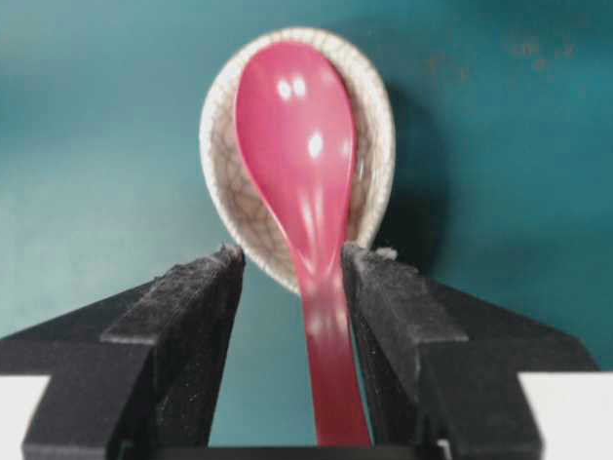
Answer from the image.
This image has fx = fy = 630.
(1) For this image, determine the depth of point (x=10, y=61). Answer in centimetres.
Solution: 27.6
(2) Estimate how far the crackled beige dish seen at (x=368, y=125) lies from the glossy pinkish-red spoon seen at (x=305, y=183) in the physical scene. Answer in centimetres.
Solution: 2.7
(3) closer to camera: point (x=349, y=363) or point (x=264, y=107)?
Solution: point (x=349, y=363)
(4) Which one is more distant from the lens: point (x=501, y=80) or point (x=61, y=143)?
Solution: point (x=61, y=143)
